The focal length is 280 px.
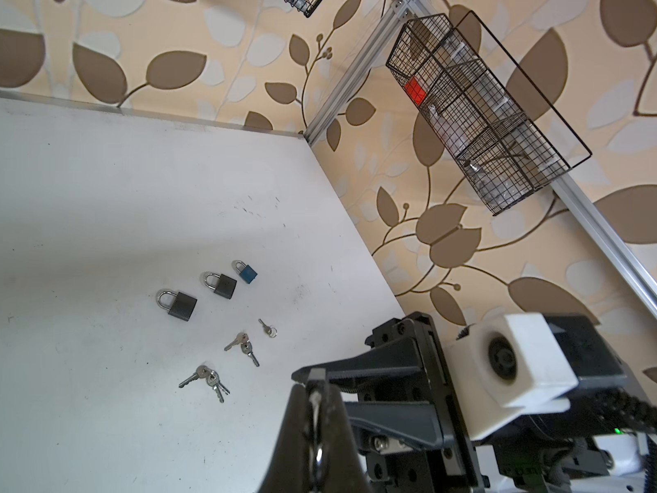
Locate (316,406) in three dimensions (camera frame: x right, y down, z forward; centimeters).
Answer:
(-0.4, 4.5, 8.2)

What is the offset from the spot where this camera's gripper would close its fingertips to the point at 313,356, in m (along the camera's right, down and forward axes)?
(-0.024, 0.133, 0.396)

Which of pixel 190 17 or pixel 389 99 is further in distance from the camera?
pixel 389 99

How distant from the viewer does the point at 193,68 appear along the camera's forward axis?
525 millimetres

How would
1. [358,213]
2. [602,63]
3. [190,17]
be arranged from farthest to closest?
[358,213] → [602,63] → [190,17]

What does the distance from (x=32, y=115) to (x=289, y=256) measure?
1.474ft

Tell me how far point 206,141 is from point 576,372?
64.7cm

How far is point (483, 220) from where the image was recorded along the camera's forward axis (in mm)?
643

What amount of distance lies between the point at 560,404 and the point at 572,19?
662 mm

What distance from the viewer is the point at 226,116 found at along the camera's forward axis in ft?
2.171

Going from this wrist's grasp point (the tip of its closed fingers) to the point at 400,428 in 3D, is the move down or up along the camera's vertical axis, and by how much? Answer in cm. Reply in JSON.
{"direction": "down", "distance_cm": 4.3}

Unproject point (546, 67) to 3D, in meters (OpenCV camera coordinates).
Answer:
(0.407, -0.314, 0.531)

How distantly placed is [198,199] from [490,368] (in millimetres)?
504

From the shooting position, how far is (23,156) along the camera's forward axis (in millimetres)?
357

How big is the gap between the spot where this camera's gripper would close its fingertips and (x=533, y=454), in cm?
23.9

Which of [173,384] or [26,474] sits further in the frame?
[173,384]

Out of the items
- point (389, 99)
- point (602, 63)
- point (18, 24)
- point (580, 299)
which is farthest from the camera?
point (389, 99)

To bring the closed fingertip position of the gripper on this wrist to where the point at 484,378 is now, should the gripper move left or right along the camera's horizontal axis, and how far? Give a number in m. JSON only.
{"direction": "right", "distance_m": 0.080}

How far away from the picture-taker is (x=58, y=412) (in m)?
0.271

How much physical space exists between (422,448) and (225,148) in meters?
0.622

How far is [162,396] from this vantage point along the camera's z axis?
33.0 cm

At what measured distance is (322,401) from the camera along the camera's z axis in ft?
0.274

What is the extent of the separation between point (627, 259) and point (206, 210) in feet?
2.433

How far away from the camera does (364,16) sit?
643 mm

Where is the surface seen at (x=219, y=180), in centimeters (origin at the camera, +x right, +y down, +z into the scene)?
(-22.5, -12.7, 55.4)

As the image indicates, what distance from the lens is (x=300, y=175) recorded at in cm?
73.7

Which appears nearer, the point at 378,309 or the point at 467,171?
the point at 467,171
